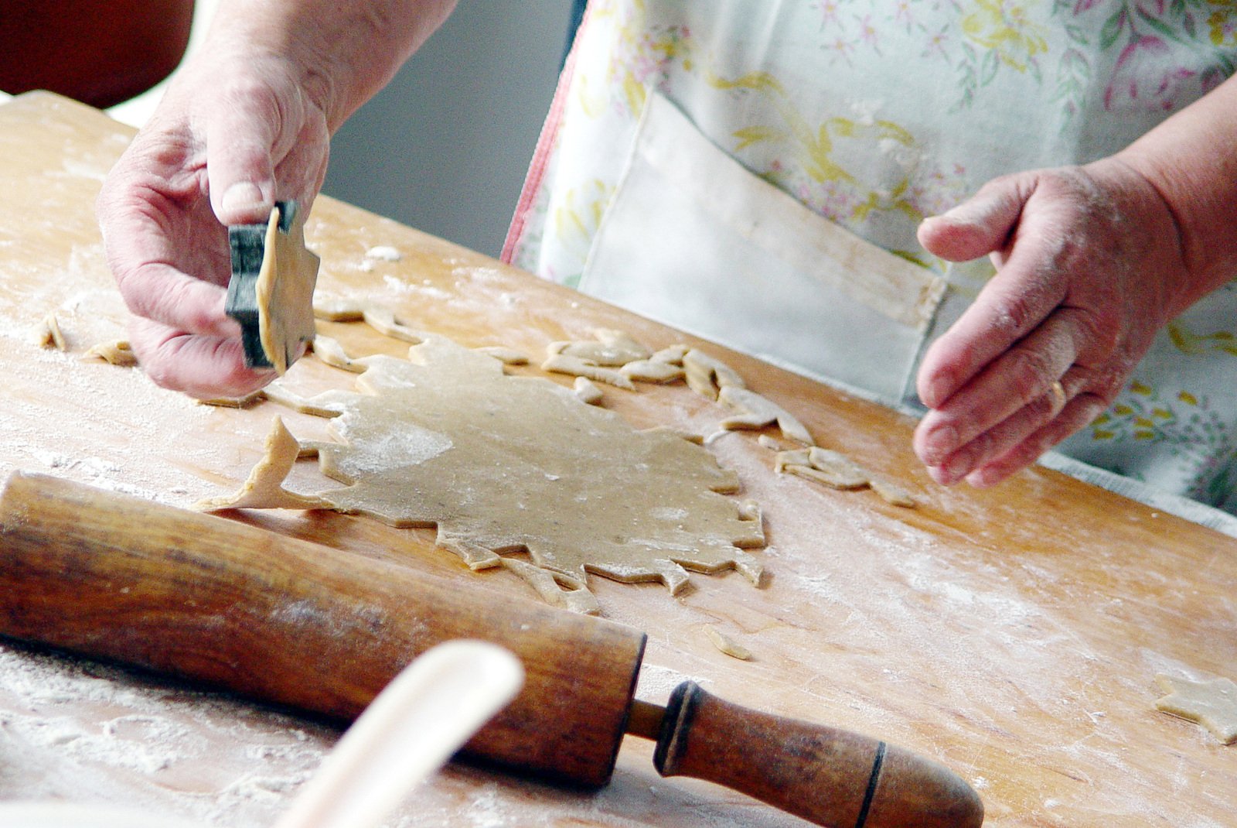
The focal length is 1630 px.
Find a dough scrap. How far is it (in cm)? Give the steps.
Position in the image: (521, 473)
Edges: (272, 439), (762, 532)
Span in the image = √((762 - 272)² + (532 - 439)²) = 499 px
Actual span ≈ 25.3 cm
Distance = focal length · actual span / span in the image = 1630 · 25.3 / 499 = 82.6 cm
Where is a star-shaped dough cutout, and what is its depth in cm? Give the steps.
Position in the image: (286, 291)
Edges: (281, 375), (294, 212)
Span in the image = √((294 - 281)² + (375 - 212)²) = 164 px
Actual span ≈ 7.2 cm
Distance = focal length · actual span / span in the image = 1630 · 7.2 / 164 = 71.6 cm
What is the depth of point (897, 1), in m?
1.006
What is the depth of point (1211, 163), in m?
0.918
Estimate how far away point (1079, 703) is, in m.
0.764
